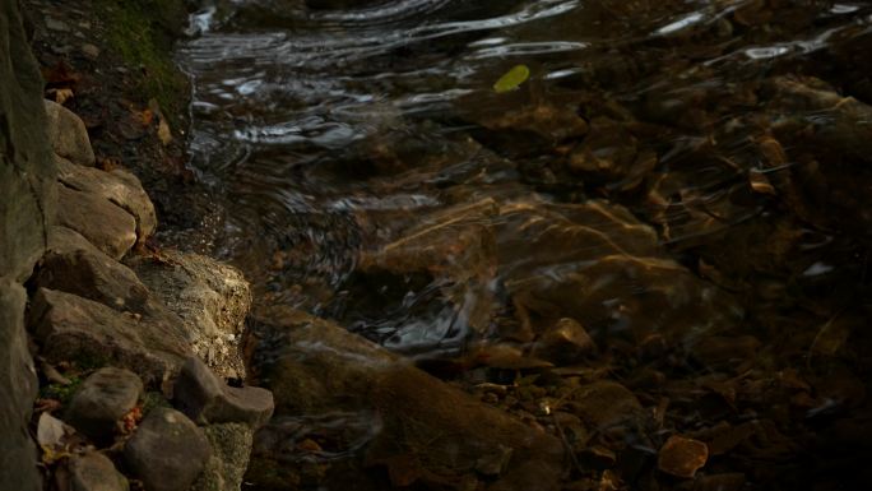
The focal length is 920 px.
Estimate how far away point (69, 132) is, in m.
4.250
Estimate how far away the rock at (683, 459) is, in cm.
434.0
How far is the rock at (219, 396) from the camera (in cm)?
300.8
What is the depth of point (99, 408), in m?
2.719
